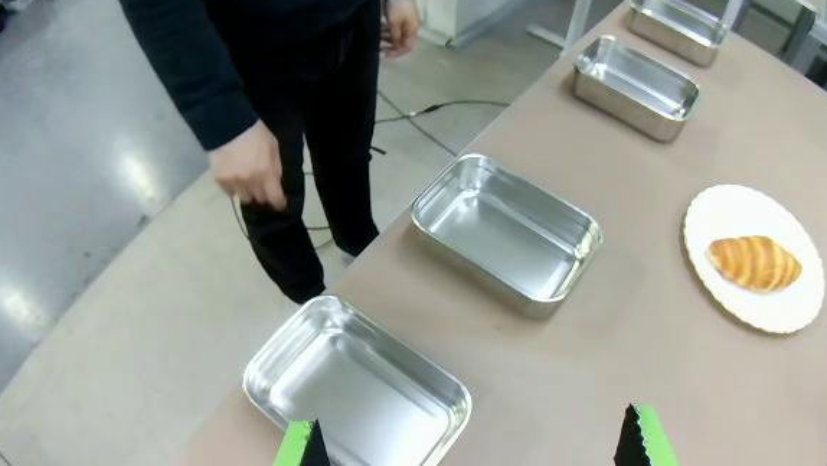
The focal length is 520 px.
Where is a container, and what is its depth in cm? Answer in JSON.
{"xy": [522, 241], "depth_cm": 59.1}
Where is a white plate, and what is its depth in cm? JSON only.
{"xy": [723, 209], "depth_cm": 61.9}
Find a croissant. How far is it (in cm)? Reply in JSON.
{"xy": [755, 263], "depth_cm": 54.6}
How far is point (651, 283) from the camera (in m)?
0.568
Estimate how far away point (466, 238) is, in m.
0.589
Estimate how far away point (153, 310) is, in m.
1.518
